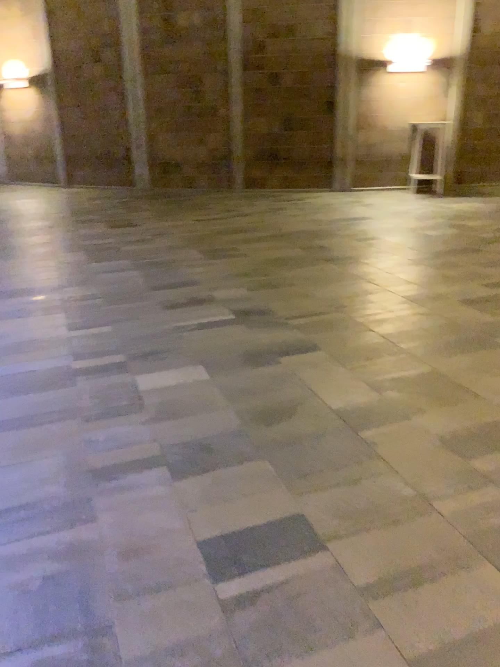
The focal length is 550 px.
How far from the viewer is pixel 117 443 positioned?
8.07 ft

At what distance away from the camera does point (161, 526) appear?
6.41 feet

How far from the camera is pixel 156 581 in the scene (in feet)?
5.65

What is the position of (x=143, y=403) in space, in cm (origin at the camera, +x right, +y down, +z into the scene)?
(-53, 39, 280)

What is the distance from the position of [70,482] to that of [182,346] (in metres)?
1.41

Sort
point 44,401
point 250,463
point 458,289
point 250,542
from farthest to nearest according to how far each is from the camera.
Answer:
point 458,289, point 44,401, point 250,463, point 250,542

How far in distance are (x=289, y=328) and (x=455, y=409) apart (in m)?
1.34

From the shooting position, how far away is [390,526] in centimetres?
194

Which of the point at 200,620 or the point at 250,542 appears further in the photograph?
the point at 250,542

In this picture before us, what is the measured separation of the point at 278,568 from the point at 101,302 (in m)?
2.99

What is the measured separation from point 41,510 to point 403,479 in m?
1.38

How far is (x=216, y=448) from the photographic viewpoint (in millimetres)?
2420

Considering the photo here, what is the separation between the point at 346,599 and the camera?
1.64m

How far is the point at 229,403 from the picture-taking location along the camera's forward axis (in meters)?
2.79

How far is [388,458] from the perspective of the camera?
2.31 metres

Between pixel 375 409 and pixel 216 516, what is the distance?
1.06 m

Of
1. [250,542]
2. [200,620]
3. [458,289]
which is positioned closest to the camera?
[200,620]

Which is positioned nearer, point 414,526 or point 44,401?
point 414,526

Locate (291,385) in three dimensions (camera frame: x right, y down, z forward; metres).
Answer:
(0.23, 0.32, 2.97)

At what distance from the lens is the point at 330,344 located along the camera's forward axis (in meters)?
3.49

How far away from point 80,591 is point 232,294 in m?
3.00

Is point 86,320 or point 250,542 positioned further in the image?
point 86,320

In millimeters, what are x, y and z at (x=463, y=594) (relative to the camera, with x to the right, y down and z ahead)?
(646, 806, 1667)
